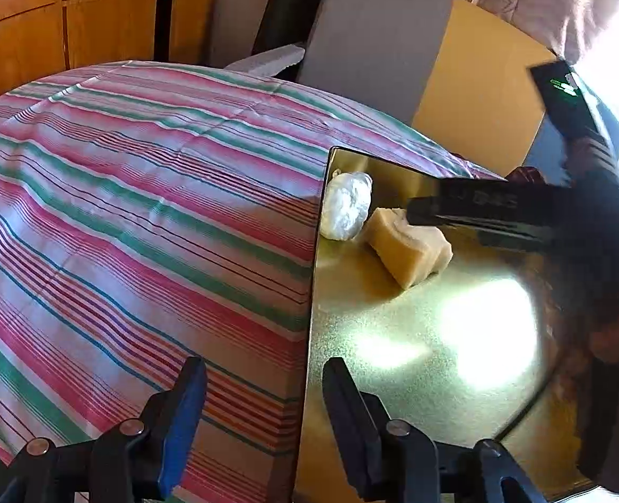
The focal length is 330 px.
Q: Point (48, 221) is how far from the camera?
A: About 20.9 cm from the camera.
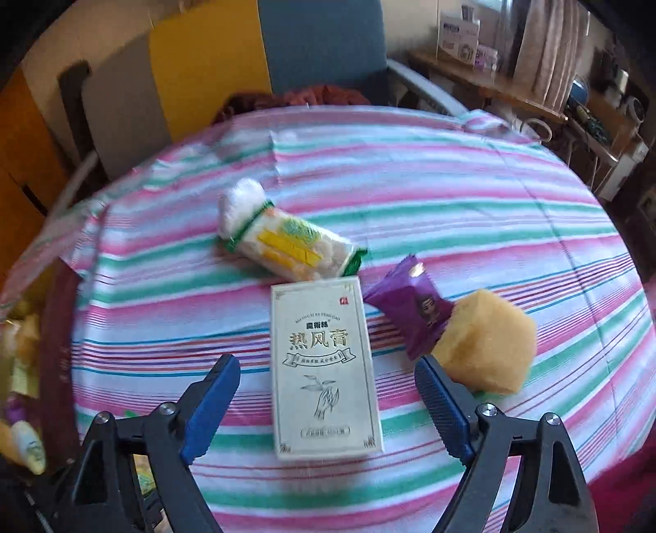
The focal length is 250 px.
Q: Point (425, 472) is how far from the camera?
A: About 12.3 cm from the camera.
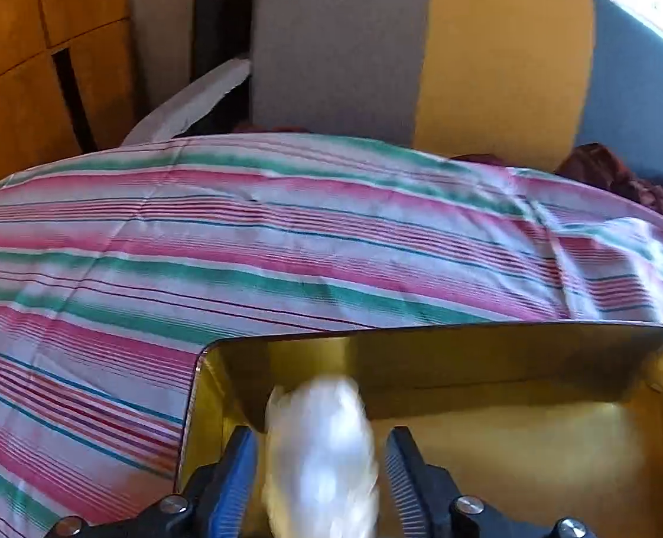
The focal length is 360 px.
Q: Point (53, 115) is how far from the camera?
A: About 67.5 cm from the camera.
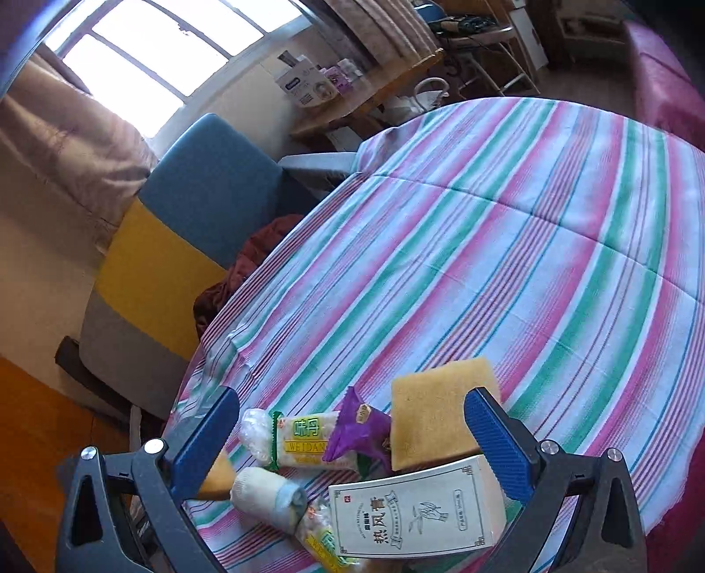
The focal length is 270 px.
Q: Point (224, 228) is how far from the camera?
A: About 77.0 cm from the camera.
